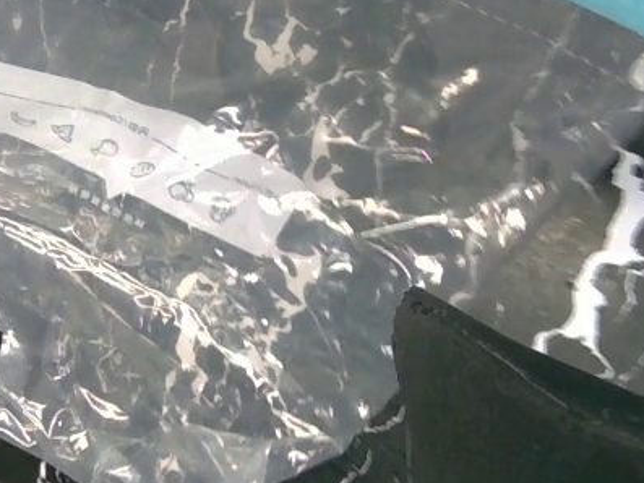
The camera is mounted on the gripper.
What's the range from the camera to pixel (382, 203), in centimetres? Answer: ~25.8 centimetres
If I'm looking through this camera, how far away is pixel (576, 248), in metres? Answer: ~0.236 metres
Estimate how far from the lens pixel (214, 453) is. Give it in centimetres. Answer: ~32.9 centimetres
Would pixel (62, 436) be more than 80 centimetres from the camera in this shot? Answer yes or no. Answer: No
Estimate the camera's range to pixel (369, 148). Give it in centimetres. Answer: ~25.3 centimetres
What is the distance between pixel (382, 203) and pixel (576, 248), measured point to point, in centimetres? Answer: ~6.4 centimetres
